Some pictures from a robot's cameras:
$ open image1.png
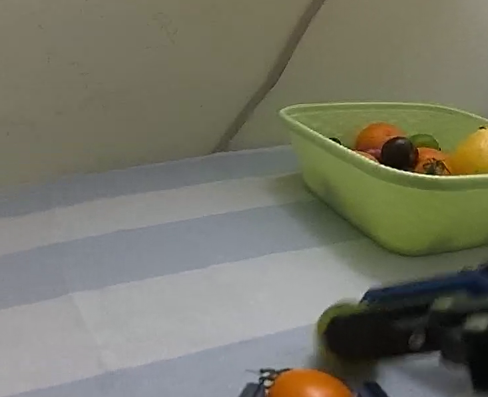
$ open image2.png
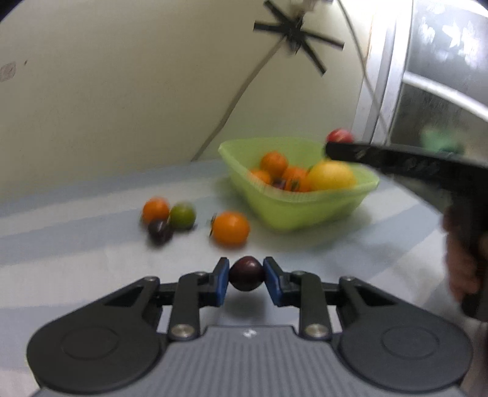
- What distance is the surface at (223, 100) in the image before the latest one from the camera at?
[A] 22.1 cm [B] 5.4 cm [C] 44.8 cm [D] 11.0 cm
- [C]
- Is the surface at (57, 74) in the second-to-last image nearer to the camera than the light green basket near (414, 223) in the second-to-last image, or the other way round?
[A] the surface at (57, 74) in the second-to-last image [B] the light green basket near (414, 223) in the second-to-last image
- [B]
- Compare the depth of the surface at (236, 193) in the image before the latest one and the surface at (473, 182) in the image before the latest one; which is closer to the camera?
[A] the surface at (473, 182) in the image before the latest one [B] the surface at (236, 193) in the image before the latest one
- [A]
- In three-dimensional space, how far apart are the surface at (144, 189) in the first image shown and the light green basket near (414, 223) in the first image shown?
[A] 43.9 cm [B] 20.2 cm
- [B]
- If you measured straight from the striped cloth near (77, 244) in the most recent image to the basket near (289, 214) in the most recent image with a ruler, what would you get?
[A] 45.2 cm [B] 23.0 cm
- [B]
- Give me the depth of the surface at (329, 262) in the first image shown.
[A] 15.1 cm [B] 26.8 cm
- [B]
